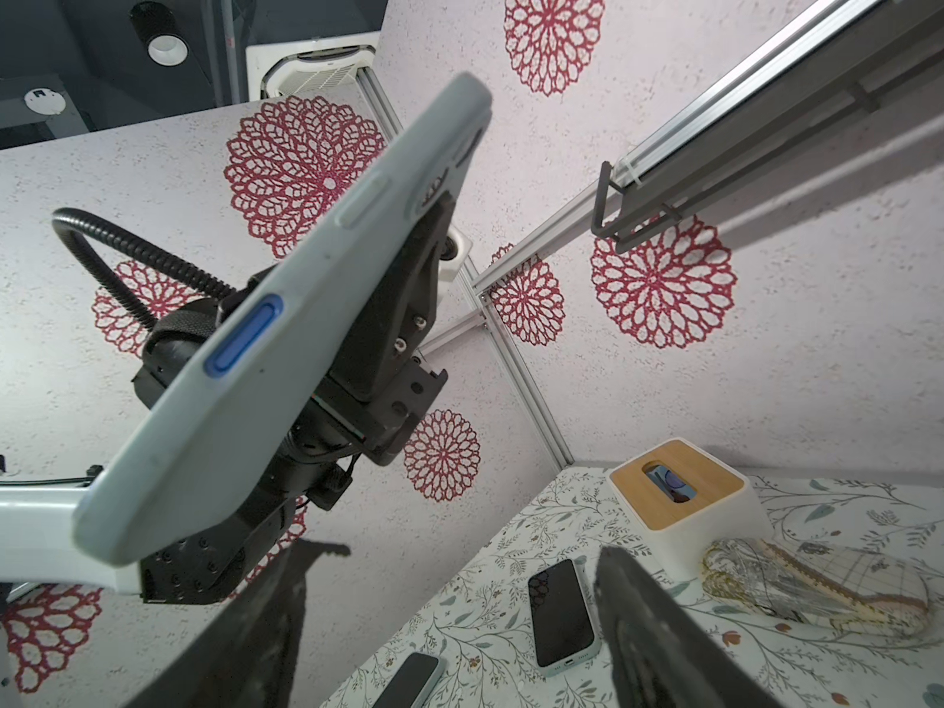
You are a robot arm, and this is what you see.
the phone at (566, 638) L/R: Right
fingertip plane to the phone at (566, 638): 20 centimeters
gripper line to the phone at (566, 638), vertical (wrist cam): Down by 38 centimeters
